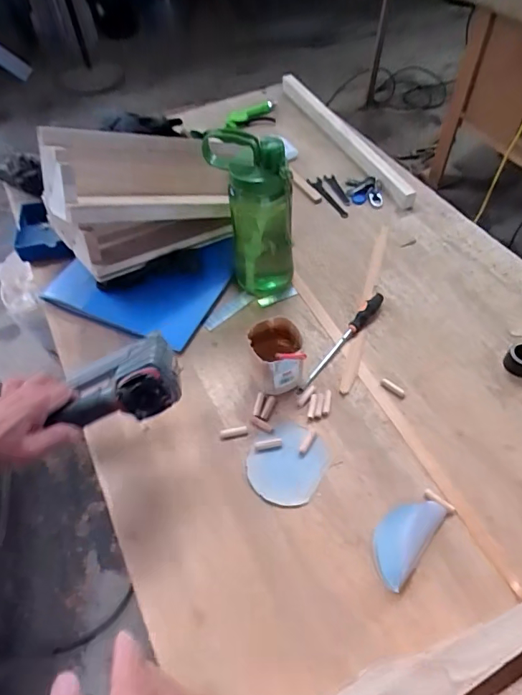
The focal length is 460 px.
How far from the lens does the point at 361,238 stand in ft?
3.005

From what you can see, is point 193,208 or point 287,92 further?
point 287,92

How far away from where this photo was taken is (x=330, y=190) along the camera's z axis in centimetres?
99.3

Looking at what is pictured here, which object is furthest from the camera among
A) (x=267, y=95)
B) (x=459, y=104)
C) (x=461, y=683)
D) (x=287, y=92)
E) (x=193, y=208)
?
(x=459, y=104)

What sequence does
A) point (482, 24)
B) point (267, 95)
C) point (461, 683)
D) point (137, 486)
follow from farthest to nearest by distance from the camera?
point (482, 24)
point (267, 95)
point (137, 486)
point (461, 683)

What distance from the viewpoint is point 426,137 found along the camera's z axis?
7.970 feet

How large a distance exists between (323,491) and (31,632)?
1057mm

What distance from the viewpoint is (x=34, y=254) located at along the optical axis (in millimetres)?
865

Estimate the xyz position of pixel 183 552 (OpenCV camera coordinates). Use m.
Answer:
(-0.097, 0.258, 0.580)

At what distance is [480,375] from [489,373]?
0.054 ft

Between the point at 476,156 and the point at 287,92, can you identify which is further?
the point at 476,156

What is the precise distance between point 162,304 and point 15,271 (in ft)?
2.537

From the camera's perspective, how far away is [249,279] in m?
0.823

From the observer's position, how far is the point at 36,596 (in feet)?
4.083

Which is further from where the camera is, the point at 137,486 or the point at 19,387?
the point at 137,486

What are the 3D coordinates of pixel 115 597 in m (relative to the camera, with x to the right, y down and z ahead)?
(-0.394, 0.676, 1.245)

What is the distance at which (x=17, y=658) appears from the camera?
1.179 metres

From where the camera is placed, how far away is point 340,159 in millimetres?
1026

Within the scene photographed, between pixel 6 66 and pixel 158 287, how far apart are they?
2.099 meters

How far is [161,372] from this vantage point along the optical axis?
490 mm

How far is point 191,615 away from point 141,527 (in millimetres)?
131

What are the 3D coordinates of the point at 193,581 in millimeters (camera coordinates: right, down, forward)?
(-81, 282, 557)

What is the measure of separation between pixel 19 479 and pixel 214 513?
1042 mm
